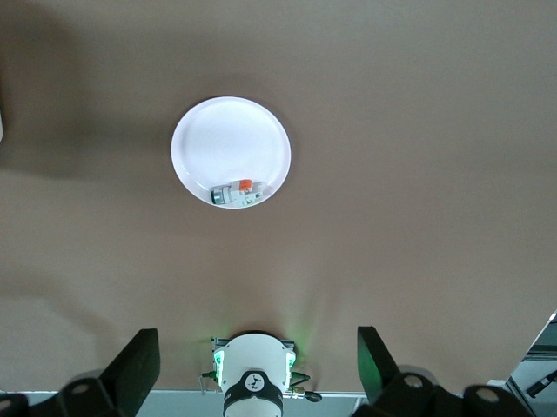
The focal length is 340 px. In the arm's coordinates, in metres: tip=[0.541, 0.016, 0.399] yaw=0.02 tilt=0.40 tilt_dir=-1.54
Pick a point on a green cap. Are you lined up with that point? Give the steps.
Green cap: pixel (237, 192)
Spot straight below the gripper: (268, 120)
Offset right in the picture ≈ -0.052 m
Offset up in the picture ≈ -0.108 m
Picture right, in the arm's axes = (cos(yaw), sin(yaw)) = (cos(0.02), sin(0.02)) = (1.000, 0.020)
Picture up, in the arm's axes = (-sin(yaw), cos(yaw)) = (-0.020, 1.000)
Move = offset right * picture right + offset up * picture up = -0.052 * (1.000, 0.020) + (-0.108) * (-0.020, 1.000) = (-0.050, -0.109) m
Target = tip + move = (0.541, 0.016) + (-0.050, -0.109) = (0.491, -0.093) m
Distance to move = sqrt((-0.050)^2 + (-0.109)^2) = 0.120 m
Lined up (within 0.02 m)? 0.120 >= 0.02, so no
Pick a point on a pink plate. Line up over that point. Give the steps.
Pink plate: pixel (228, 148)
Spot straight below the gripper: (268, 120)
Offset right in the picture ≈ -0.064 m
Offset up in the picture ≈ -0.044 m
Picture right, in the arm's axes = (cos(yaw), sin(yaw)) = (cos(0.02), sin(0.02)) = (1.000, 0.020)
Picture up, in the arm's axes = (-sin(yaw), cos(yaw)) = (-0.020, 1.000)
Move = offset right * picture right + offset up * picture up = -0.064 * (1.000, 0.020) + (-0.044) * (-0.020, 1.000) = (-0.063, -0.045) m
Target = tip + move = (0.541, 0.016) + (-0.063, -0.045) = (0.478, -0.029) m
Distance to move = sqrt((-0.063)^2 + (-0.045)^2) = 0.077 m
Lined up to begin with (within 0.02 m)? 0.077 >= 0.02, so no
